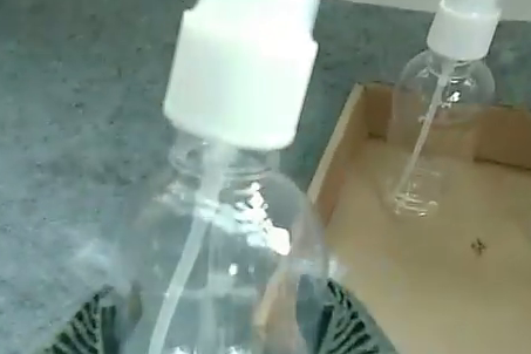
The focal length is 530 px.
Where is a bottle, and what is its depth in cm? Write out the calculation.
Position in the image: (444, 89)
Opposite edges: (409, 61), (493, 89)
Size in pixels = √((493 - 409)² + (89 - 61)²) = 89 px
Physical size ≈ 3.7 cm
Depth = focal length · physical size / size in pixels = 530 · 3.7 / 89 = 22.0 cm
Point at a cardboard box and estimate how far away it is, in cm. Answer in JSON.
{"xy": [494, 325], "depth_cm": 24.8}
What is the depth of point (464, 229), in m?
0.277
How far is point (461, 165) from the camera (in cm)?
28.2
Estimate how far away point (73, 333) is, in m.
0.099
